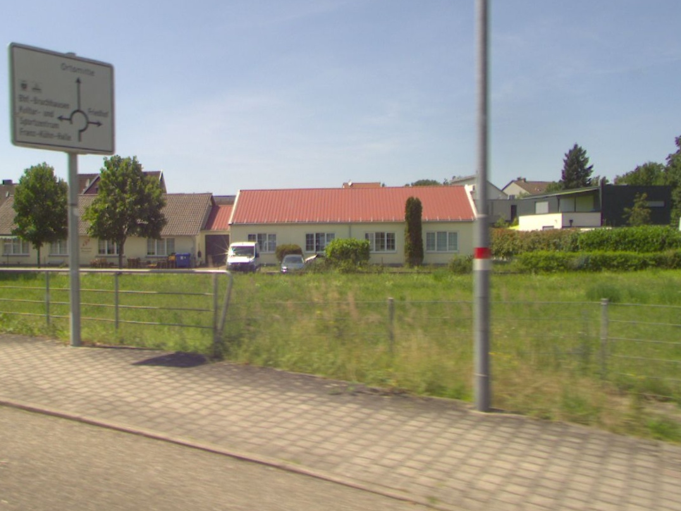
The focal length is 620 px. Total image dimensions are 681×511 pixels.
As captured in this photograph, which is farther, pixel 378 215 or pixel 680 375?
pixel 378 215

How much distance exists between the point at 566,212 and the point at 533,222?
495 cm

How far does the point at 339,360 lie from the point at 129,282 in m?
28.6

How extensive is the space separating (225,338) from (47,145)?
3.28 metres

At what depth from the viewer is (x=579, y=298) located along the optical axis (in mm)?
24518

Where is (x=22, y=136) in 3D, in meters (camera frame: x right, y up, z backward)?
(-3.89, 1.41, -7.11)

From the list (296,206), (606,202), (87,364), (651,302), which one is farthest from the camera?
(606,202)

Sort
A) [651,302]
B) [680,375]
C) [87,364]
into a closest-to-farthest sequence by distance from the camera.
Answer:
[87,364]
[680,375]
[651,302]

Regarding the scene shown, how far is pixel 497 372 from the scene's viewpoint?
679cm

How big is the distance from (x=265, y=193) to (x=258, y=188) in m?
1.24

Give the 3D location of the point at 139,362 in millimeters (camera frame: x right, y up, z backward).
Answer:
(-2362, -1214, -7027)

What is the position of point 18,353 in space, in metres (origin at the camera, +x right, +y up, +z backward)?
(-4.13, -1.21, -7.44)

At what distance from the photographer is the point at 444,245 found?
53.5 metres

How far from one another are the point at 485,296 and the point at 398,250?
2623cm

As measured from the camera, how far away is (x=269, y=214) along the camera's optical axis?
54330 millimetres

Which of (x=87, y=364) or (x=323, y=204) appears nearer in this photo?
(x=87, y=364)

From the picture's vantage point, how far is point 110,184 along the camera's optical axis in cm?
4120

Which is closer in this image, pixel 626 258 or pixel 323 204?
pixel 626 258

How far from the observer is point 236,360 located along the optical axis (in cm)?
752

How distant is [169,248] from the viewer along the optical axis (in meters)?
53.4

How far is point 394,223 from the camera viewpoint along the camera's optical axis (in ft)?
175

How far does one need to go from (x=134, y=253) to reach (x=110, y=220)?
1180 centimetres

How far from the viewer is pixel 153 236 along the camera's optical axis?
141 feet
